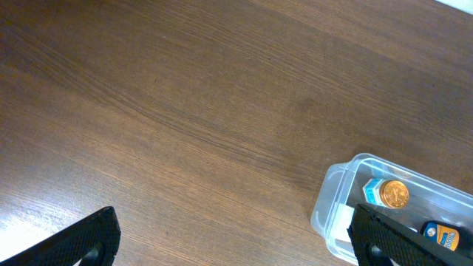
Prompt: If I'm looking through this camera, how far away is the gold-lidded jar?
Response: around 0.340m

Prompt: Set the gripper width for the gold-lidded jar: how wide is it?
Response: around 0.042m

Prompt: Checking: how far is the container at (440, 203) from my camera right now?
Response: around 0.397m

